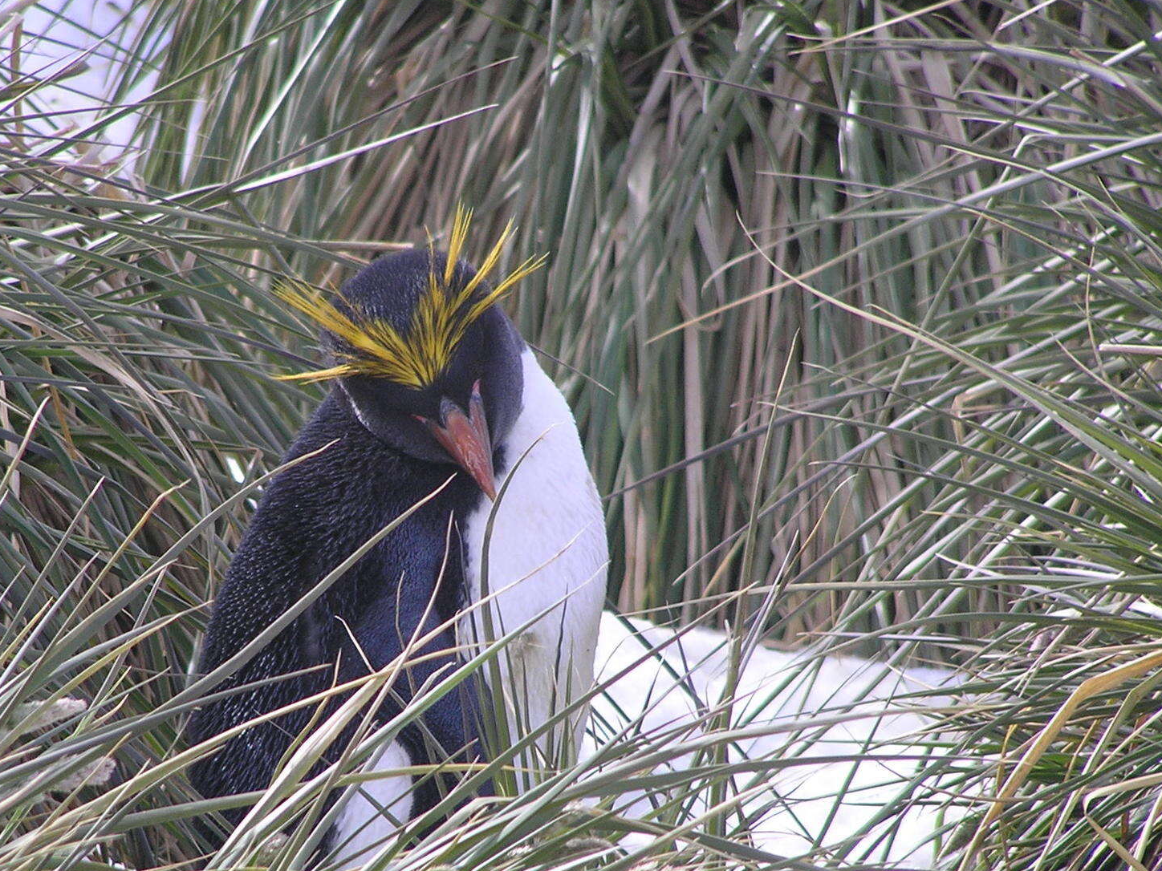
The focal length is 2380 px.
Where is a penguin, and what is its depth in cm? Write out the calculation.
Location: (437, 562)
Opposite edges: (348, 863), (467, 217)
Apparent size = √((467 − 348)² + (863 − 217)²) = 657 px
Actual size ≈ 47.0 cm
Depth = focal length × actual size / apparent size = 2380 × 47.0 / 657 = 170.3 cm
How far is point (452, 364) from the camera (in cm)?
168.5
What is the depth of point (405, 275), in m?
1.681
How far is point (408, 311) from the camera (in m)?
1.671
